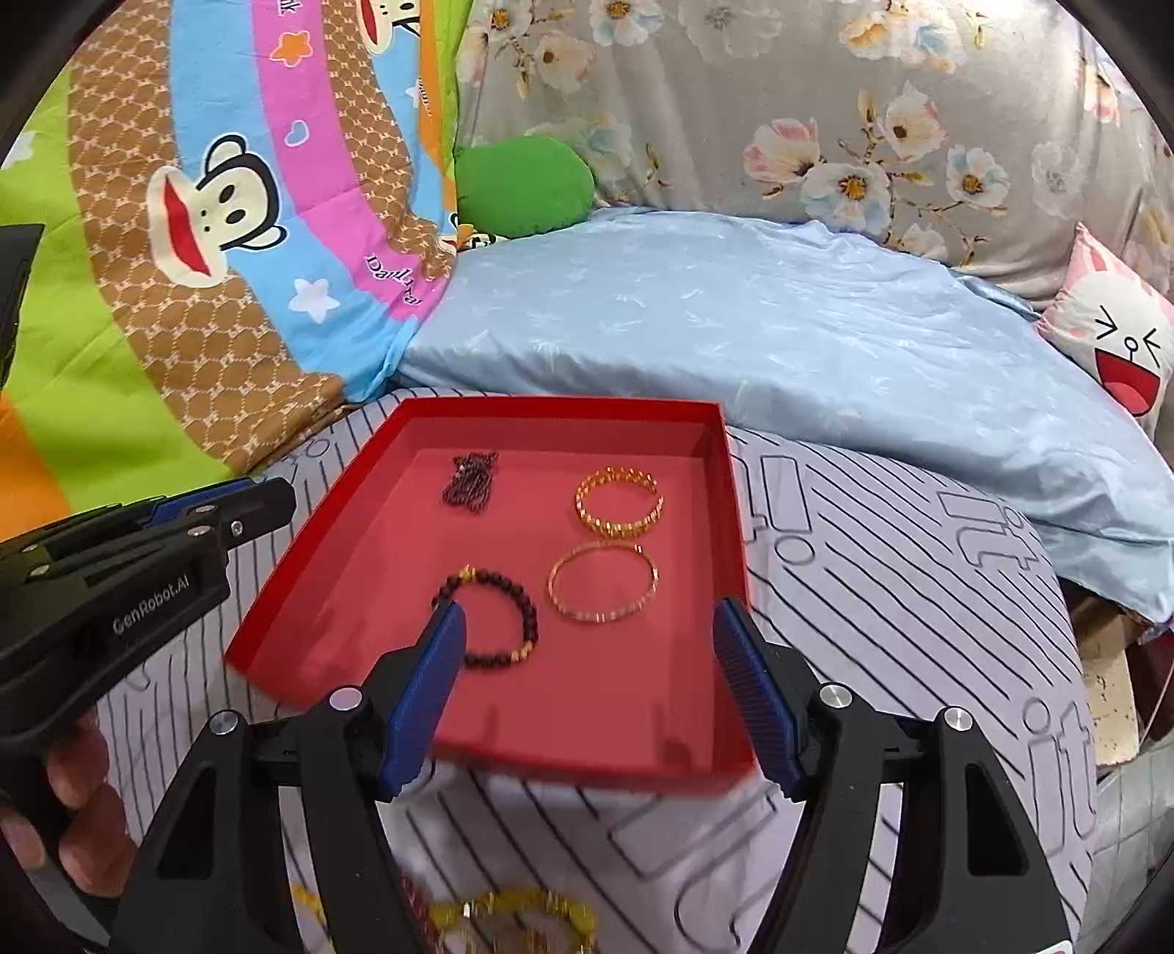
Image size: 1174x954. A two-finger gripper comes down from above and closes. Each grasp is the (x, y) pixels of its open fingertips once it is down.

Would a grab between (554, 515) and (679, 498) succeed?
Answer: Yes

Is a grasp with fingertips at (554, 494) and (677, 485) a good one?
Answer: Yes

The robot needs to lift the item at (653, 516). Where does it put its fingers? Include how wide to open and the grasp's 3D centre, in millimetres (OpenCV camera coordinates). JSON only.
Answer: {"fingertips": [[560, 503], [677, 501]], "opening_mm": 75, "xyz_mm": [19, 5, 293]}

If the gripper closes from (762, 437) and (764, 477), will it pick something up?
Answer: No

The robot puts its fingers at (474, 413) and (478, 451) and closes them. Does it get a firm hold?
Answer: Yes

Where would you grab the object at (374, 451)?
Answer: [[693, 514], [751, 514]]

